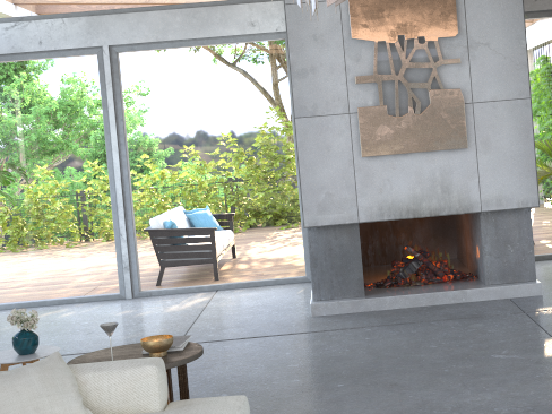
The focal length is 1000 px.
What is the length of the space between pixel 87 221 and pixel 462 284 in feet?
13.8

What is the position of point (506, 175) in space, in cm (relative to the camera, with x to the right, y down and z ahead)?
(198, -27, 850)

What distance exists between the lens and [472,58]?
332 inches

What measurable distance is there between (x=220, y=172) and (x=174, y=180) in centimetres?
49

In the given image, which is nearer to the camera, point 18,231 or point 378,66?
point 378,66

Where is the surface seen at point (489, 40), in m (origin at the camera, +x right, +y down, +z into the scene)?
(1.82, -1.43, 8.42)

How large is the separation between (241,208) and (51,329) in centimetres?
244

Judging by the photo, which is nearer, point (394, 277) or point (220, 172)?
point (394, 277)

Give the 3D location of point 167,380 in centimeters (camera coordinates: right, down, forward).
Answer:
(-55, 89, 526)

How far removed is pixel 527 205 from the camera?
851 centimetres

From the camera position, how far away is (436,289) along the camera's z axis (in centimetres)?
879

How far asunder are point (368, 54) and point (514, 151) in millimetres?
1503

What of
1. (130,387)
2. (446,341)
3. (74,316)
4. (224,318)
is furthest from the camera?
(74,316)

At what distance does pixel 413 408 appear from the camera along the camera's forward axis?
5503 millimetres

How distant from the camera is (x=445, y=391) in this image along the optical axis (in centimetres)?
578

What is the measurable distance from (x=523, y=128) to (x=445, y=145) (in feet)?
2.28

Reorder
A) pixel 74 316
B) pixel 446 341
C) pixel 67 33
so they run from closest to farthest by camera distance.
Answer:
1. pixel 446 341
2. pixel 74 316
3. pixel 67 33

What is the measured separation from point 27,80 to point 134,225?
1.89 m

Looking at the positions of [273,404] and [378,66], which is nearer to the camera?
[273,404]

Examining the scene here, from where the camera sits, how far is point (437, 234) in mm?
10638

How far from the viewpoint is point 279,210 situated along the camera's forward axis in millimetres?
10781

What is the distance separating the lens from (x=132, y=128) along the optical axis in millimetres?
10802

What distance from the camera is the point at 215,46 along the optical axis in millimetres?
10699
